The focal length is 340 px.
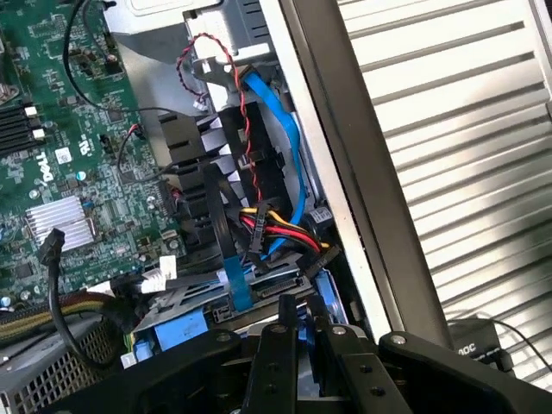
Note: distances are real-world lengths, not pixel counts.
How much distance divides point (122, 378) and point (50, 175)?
287 mm

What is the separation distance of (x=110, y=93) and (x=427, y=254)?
375 mm

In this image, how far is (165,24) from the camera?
0.805ft

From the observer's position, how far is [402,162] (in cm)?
39.0

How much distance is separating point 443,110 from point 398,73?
0.231 ft

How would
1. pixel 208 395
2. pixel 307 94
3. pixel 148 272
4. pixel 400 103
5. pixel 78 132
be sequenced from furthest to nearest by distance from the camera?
pixel 400 103
pixel 78 132
pixel 148 272
pixel 307 94
pixel 208 395

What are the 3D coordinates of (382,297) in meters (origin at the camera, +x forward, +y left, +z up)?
(0.188, -0.059, -0.048)

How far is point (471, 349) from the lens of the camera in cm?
36.3

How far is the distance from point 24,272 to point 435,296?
329mm

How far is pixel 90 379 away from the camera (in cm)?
23.9

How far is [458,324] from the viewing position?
15.14 inches

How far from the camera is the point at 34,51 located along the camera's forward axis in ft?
1.011

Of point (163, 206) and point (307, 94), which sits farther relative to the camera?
point (163, 206)

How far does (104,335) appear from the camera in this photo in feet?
0.932

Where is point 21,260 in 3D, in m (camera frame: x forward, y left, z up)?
(0.296, 0.224, -0.044)

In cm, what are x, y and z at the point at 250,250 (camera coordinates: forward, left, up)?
(15.3, 1.1, -1.8)

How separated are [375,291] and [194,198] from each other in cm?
14.4

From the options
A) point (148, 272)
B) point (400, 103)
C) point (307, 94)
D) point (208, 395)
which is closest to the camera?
point (208, 395)

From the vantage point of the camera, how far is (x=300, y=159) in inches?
7.93

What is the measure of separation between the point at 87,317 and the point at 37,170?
14.0cm

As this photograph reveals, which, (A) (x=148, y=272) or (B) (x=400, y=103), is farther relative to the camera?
(B) (x=400, y=103)

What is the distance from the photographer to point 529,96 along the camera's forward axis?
1.385ft

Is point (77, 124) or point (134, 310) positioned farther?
point (77, 124)
